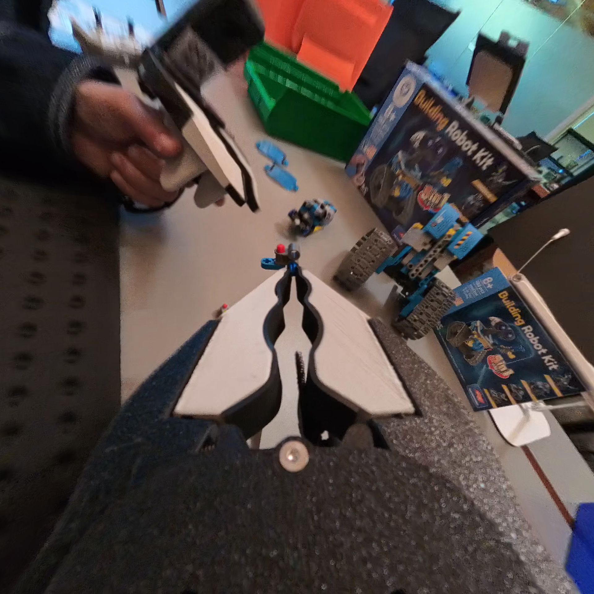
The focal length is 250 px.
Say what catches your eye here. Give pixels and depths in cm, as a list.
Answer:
- grey table [180, 257]: 27.4 cm
- green bin [305, 109]: 50.7 cm
- small brick assembly [282, 255]: 14.4 cm
- booklet [501, 347]: 36.3 cm
- kit box [434, 154]: 45.4 cm
- tracked robot model [411, 266]: 34.4 cm

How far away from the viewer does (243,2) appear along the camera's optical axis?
19.2cm

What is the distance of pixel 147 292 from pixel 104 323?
5.2 centimetres

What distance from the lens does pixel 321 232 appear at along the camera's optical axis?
43.5 centimetres

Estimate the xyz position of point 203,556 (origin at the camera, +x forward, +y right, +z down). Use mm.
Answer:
(39, -15, 41)

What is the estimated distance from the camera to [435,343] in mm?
421

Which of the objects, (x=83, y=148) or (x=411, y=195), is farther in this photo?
(x=411, y=195)

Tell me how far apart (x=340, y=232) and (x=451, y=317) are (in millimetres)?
241

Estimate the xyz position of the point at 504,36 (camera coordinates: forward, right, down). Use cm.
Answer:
(137.7, 114.4, -143.8)

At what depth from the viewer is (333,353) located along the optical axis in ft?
0.266

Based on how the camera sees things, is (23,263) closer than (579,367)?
Yes

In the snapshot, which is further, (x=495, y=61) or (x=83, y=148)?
(x=495, y=61)

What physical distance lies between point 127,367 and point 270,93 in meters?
0.716

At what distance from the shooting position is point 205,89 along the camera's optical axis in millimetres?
513

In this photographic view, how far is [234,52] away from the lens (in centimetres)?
22.1

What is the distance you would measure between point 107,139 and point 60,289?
0.134 m

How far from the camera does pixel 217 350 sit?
0.268ft

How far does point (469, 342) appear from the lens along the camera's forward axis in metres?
0.394
